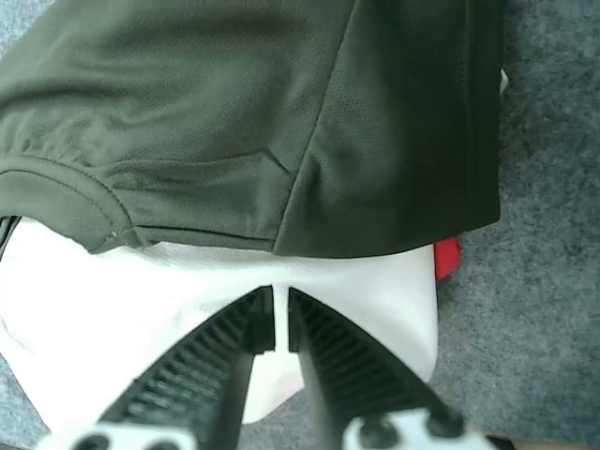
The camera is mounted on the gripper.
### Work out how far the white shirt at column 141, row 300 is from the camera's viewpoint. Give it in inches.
Around 6.1 in.

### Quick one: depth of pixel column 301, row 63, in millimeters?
Its depth is about 149 mm.

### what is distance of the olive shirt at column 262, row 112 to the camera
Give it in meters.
Somewhere near 0.156 m.

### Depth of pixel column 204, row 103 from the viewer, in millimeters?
Its depth is about 156 mm.

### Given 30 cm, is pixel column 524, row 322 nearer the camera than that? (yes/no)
yes

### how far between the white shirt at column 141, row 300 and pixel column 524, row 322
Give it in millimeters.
Around 188 mm, point to point.

